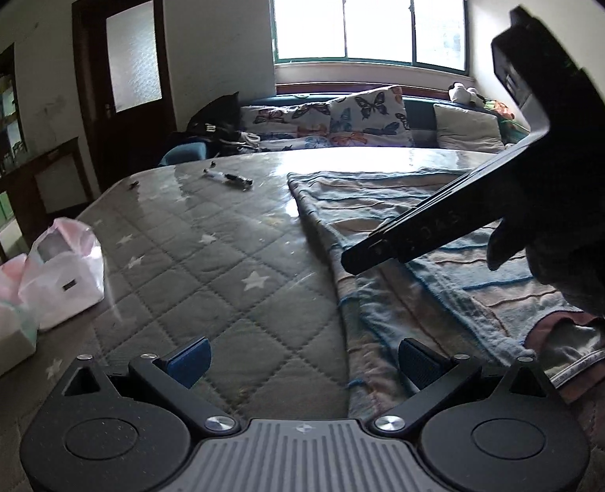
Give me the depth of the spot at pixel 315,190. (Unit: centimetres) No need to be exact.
About 38 cm from the camera.

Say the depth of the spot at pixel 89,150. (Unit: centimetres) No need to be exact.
About 197 cm.

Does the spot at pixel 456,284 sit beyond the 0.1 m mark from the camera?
yep

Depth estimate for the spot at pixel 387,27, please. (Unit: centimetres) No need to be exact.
I'd say 226 cm.

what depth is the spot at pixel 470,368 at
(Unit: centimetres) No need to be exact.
Around 8 cm.

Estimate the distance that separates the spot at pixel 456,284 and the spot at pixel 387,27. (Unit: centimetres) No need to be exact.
~315 cm

